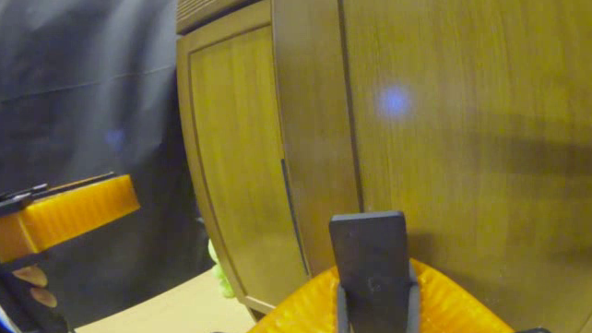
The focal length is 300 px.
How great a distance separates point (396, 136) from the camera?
12.4 cm

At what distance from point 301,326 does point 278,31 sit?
5.33 inches

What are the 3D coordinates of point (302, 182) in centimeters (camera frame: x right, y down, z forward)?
(0.3, 0.8, 13.7)

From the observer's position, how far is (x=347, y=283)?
0.368 ft

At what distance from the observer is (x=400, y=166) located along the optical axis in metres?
0.128

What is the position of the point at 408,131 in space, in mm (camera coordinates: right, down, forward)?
(49, -17, 122)

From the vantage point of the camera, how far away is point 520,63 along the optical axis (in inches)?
3.66

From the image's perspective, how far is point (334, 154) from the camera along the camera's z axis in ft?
0.434

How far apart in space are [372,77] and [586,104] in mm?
105

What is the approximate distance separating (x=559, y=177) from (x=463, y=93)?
0.068m

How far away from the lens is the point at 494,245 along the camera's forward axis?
121mm

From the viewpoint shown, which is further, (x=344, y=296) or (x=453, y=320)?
(x=344, y=296)

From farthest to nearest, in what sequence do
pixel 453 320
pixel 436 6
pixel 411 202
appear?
1. pixel 411 202
2. pixel 436 6
3. pixel 453 320

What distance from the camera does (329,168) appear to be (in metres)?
0.134

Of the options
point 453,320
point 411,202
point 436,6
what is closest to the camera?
point 453,320

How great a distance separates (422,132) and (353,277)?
0.077 metres

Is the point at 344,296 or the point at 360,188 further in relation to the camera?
the point at 360,188

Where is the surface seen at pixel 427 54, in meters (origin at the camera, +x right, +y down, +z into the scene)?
(0.054, -0.055, 0.109)

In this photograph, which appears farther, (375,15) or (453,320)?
(375,15)

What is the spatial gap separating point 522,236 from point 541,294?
0.057 m

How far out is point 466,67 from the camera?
0.342 feet

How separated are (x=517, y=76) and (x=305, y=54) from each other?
0.317ft

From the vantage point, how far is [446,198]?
0.124 meters
